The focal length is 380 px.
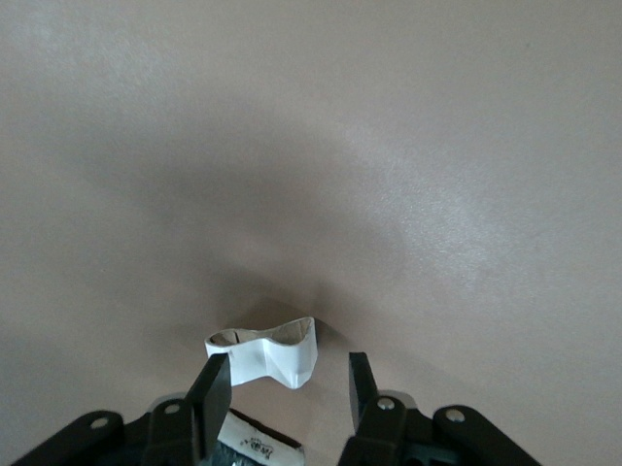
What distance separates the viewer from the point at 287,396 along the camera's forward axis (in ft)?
0.642

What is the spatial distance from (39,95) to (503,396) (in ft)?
0.910

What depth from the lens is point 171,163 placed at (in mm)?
185

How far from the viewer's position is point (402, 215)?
0.596 feet

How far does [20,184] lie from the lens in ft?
0.625

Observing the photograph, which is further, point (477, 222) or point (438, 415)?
point (477, 222)

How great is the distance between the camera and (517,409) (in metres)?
0.189

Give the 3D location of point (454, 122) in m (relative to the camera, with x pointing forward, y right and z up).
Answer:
(0.176, 0.066, 0.052)

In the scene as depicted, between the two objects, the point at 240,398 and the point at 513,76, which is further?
the point at 240,398

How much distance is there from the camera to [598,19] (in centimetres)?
16.7

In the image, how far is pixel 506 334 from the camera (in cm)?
18.5

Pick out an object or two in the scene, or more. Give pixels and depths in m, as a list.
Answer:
- scrap [267,353]: 0.168 m
- packet [254,448]: 0.180 m

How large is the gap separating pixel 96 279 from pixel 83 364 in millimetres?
48

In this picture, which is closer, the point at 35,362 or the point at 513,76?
the point at 513,76

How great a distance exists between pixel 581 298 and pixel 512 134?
0.284 feet

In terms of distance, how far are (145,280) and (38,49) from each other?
0.409 feet

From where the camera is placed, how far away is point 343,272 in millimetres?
187

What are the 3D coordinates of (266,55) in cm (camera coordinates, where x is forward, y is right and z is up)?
(17.7, -2.2, 8.5)
